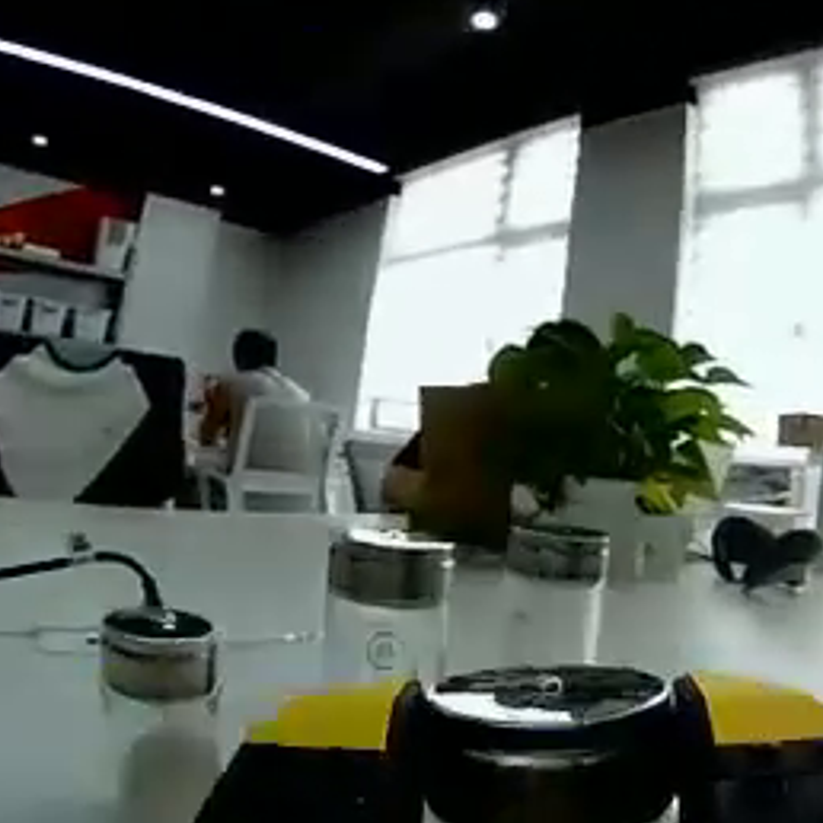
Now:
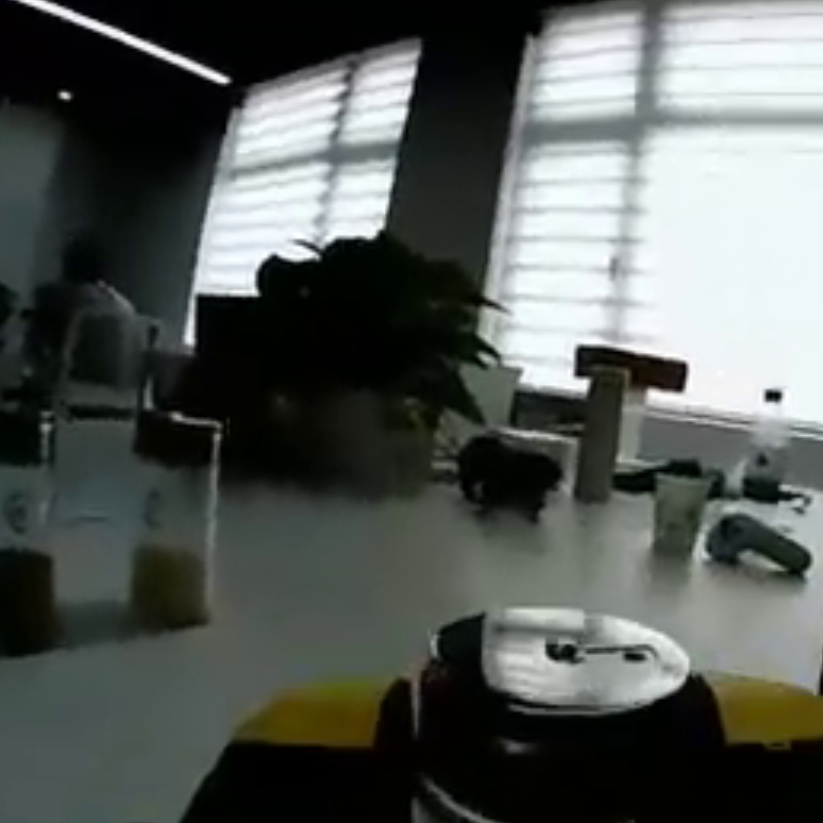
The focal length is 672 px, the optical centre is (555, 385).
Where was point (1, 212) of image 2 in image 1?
[159, 303]
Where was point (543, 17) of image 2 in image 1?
[698, 85]
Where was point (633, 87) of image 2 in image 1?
[798, 149]
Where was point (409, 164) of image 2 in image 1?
[582, 241]
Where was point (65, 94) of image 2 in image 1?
[217, 188]
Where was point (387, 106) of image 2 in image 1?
[552, 186]
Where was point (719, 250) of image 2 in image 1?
out of view
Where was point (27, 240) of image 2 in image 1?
[188, 331]
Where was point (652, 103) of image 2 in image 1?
[818, 163]
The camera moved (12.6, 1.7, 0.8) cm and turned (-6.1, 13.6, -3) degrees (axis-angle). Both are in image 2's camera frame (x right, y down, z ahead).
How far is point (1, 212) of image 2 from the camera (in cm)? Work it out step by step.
In image 1: (159, 303)
Lens distortion: too large to triangulate
Depth by eye ≈ 345.4 cm
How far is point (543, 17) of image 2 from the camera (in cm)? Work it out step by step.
In image 1: (698, 85)
Lens distortion: too large to triangulate
Depth by eye ≈ 281.4 cm
